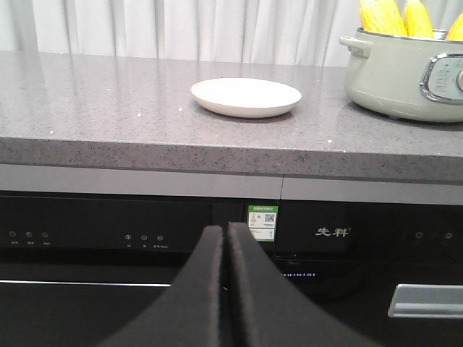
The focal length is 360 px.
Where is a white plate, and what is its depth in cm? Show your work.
Location: (246, 95)
Endpoints: (194, 98), (301, 98)
Size in the image = 301 - 194 = 107 px
Physical size ≈ 18.7 cm
Depth = focal length × physical size / size in the image = 360 × 18.7 / 107 = 62.9 cm
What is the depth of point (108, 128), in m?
0.522
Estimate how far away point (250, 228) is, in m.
0.551
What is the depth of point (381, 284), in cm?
59.9
